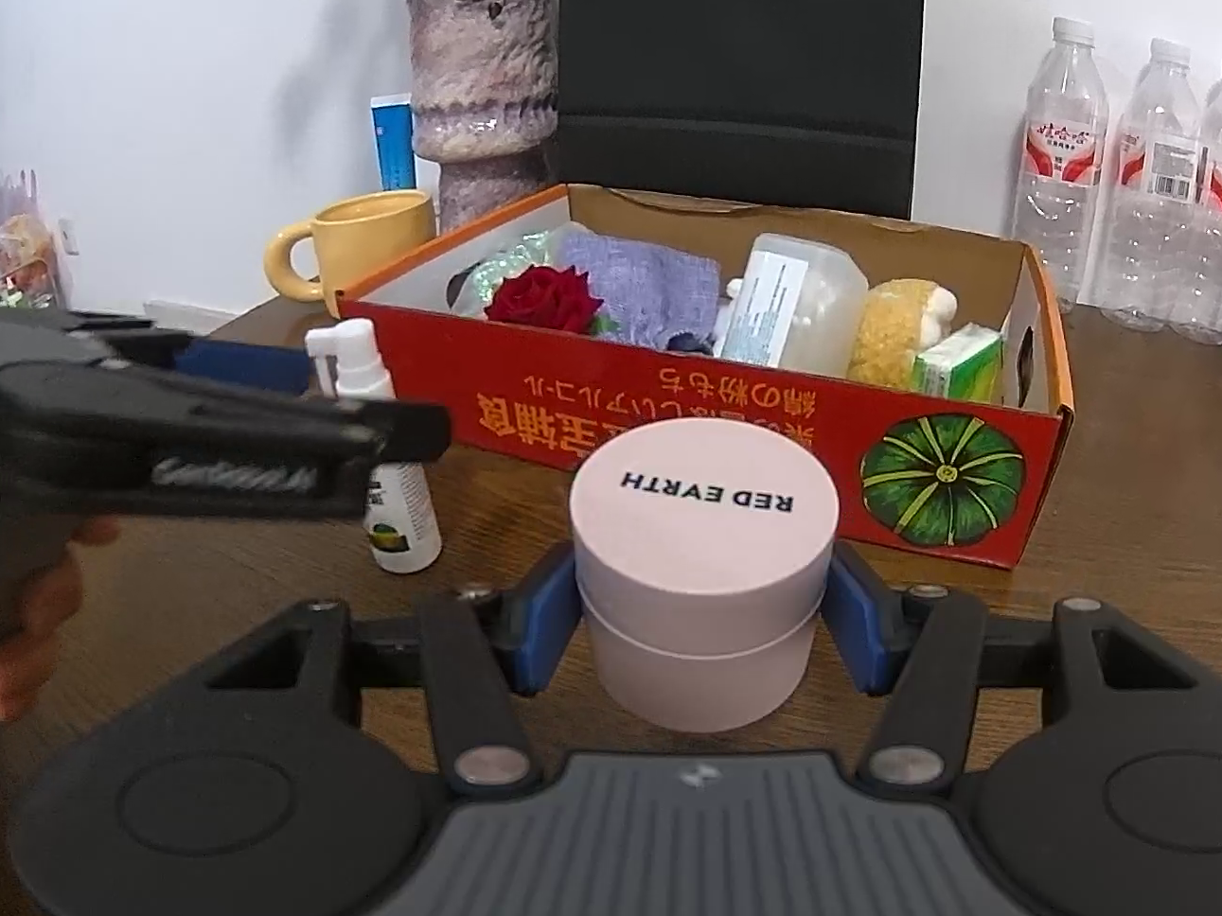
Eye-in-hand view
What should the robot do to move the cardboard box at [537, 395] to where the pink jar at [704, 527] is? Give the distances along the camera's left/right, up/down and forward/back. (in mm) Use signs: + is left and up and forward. (-71, -23, -169)
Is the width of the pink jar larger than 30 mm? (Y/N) Y
